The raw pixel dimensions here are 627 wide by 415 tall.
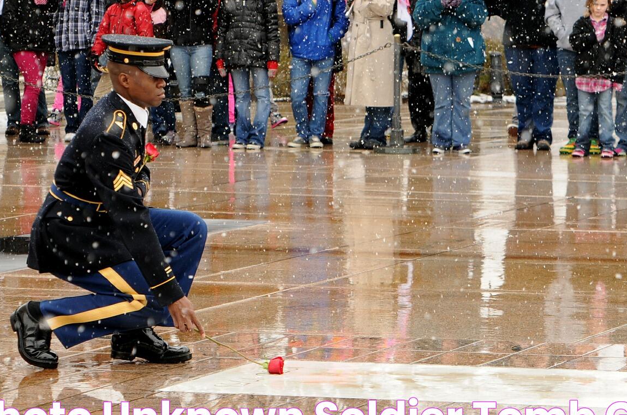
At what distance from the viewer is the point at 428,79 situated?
1758 centimetres

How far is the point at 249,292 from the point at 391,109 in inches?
342

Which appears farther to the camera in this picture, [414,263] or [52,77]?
[52,77]

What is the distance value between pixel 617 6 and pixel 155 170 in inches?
198

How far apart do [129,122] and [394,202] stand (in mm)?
6001

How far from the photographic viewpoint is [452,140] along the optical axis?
1667 cm

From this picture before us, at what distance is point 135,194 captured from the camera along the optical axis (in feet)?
21.2

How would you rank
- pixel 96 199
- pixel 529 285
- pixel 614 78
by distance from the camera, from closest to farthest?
pixel 96 199 → pixel 529 285 → pixel 614 78

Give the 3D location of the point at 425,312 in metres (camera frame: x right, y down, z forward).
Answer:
(0.57, 0.53, 7.97)

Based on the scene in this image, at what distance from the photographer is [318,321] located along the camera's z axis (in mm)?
7756

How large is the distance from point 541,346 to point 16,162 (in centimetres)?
947

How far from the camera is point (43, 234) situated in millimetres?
6726

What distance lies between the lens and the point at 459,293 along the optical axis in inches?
334

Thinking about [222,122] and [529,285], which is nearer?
[529,285]

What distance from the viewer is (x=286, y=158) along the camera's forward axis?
15971 millimetres

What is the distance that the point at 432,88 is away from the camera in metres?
17.1

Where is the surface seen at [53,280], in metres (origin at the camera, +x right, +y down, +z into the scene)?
(-1.50, 0.42, 9.21)

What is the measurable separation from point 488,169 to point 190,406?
30.1ft

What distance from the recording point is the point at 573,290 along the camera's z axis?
8554mm

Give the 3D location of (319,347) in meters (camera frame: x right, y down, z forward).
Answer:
(0.03, 0.63, 7.11)

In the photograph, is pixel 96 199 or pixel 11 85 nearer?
pixel 96 199

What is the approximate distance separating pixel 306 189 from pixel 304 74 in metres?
3.94

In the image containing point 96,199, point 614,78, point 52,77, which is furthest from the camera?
point 52,77
